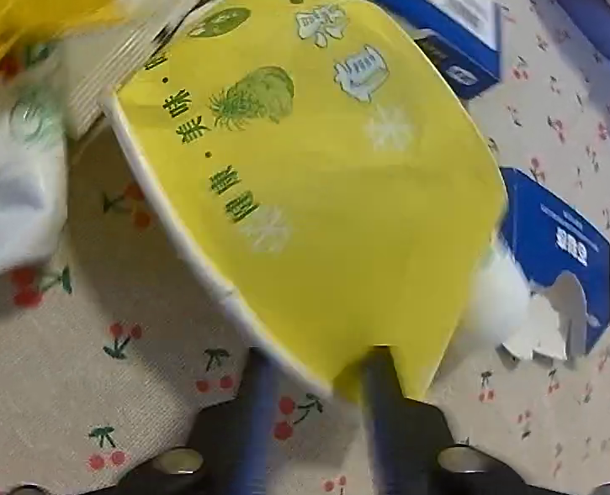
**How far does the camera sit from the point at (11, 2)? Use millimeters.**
84 mm.

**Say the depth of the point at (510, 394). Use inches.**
8.4 in.

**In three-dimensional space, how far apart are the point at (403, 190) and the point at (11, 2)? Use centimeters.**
9.6 cm.

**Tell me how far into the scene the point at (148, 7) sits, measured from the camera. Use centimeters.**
14.2 cm.

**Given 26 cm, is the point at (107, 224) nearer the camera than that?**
Yes.

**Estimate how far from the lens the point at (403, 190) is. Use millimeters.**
119 mm.

